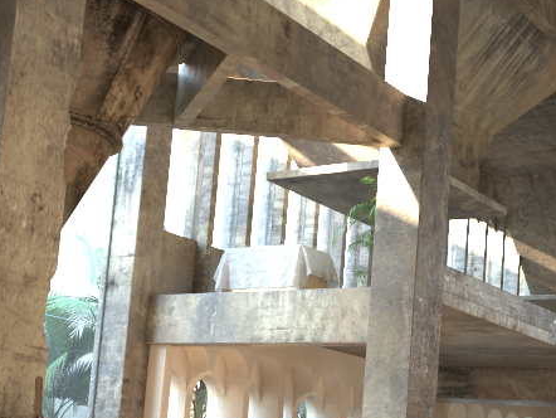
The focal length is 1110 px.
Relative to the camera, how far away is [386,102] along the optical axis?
13449 mm

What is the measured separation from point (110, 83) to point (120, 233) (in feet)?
17.8

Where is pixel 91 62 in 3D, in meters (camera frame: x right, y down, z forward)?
(-1.80, -1.40, 10.83)

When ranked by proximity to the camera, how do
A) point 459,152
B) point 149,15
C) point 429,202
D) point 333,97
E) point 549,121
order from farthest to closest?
1. point 549,121
2. point 459,152
3. point 429,202
4. point 333,97
5. point 149,15

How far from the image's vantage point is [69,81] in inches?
312

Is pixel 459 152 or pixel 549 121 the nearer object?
pixel 459 152

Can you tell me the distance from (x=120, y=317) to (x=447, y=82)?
18.5 feet

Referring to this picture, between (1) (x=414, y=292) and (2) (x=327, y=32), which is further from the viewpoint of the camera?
(2) (x=327, y=32)

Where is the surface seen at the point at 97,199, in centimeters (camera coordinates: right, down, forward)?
(-1023, -50, 6280)

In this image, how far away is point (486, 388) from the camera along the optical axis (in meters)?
20.1

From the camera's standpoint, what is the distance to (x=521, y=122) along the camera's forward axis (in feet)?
72.7

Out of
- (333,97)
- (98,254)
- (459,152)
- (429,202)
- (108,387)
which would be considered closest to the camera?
(333,97)

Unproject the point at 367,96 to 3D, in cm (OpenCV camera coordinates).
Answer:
(104, -129, 1309)

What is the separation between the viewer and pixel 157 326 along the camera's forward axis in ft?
52.1

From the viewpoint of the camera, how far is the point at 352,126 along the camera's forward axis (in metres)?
13.7

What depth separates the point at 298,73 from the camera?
11.9m

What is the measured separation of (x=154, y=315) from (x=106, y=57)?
588cm

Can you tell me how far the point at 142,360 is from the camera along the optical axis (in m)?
15.9

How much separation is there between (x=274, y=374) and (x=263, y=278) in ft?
9.67

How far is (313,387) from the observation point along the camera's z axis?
18.9 metres

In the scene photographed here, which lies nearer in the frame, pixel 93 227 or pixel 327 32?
pixel 327 32

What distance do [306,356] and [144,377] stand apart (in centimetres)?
378

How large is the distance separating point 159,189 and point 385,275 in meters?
4.46
